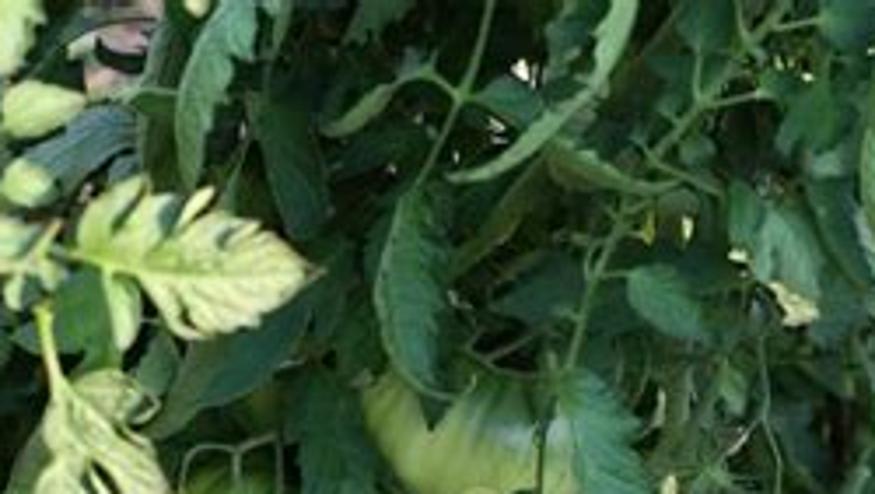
depth to the tomato leaf near [190, 257]: 97 centimetres
the tomato leaf near [190, 257] / the surface at [460, 201] distance: 24 centimetres
measured distance the surface at [264, 282] to the surface at [859, 5]: 25 centimetres
the surface at [834, 33] camera depth: 111 centimetres
distance from camera to the surface at [859, 5]: 111 centimetres
